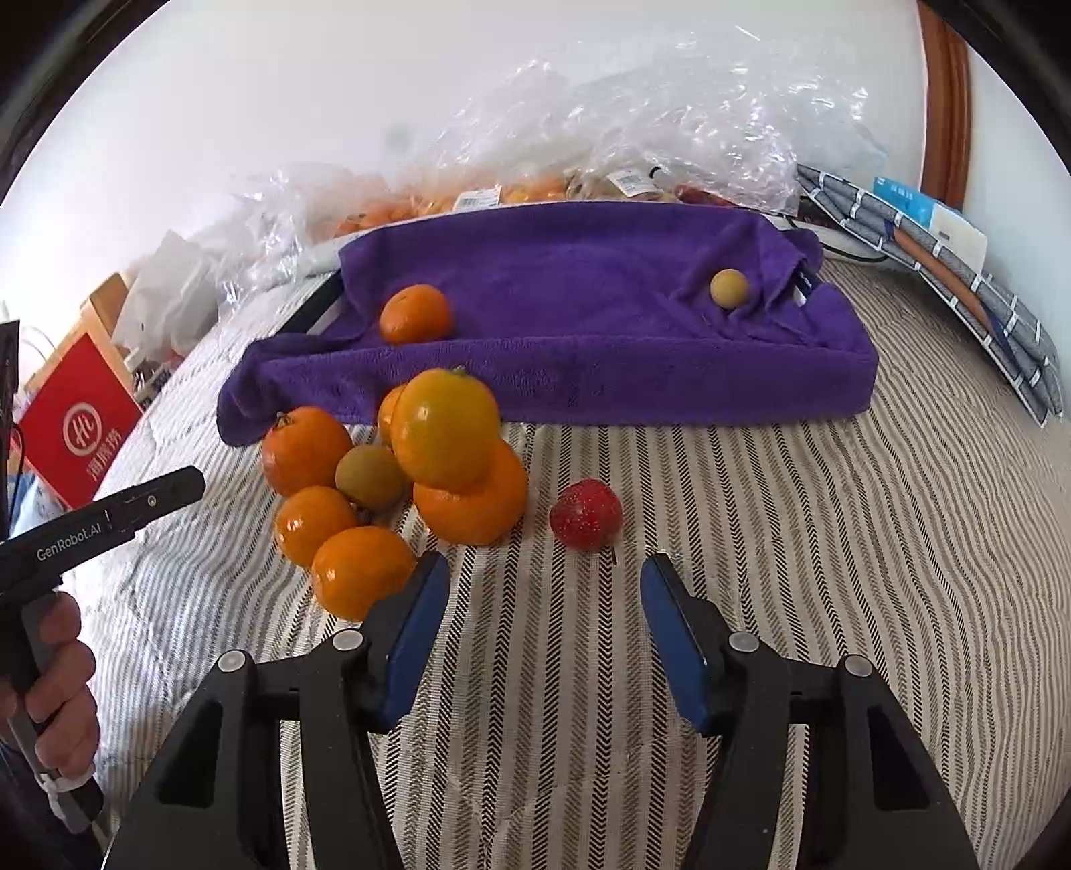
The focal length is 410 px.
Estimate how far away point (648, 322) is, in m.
0.214
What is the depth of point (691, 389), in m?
0.158
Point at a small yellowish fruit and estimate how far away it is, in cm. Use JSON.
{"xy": [729, 287], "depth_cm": 20.6}
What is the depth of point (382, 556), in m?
0.122
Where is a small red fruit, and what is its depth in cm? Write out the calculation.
Location: (586, 513)
Opposite edges: (564, 546), (611, 489)
Size in pixels = sqrt((611 - 564)^2 + (546 - 489)^2) = 74 px
Real size: about 2.4 cm
Depth = focal length * real size / size in pixels = 410 * 2.4 / 74 = 13.3 cm
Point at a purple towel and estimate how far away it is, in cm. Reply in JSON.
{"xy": [569, 282], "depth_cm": 25.6}
